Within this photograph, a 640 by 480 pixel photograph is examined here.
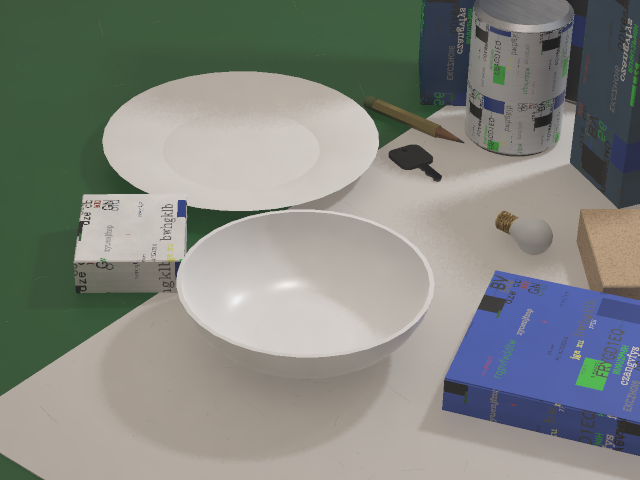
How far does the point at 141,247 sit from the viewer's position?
3.749ft

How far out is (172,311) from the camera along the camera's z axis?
3.701 feet

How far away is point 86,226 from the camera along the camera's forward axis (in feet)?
3.814

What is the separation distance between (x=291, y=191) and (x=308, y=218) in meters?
0.088

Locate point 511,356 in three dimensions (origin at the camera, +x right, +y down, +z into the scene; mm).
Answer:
(117, 71, 1055)

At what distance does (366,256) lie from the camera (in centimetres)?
114.0

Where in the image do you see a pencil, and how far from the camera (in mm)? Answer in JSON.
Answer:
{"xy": [408, 119], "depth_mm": 1330}

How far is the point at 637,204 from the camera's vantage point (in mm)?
1247

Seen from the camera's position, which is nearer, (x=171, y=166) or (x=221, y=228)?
(x=221, y=228)

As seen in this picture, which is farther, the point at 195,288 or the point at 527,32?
the point at 527,32

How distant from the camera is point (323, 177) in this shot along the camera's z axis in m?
1.250

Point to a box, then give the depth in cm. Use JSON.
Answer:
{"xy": [130, 243], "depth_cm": 114.7}

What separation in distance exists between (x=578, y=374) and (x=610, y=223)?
167 mm

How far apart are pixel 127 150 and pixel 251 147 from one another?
0.093 m

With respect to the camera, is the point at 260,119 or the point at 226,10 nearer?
the point at 260,119

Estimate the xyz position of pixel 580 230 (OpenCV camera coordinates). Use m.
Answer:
(0.179, -0.007, 1.190)

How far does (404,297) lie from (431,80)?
294 mm

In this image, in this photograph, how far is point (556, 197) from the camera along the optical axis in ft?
4.113

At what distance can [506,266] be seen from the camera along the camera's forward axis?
46.41 inches
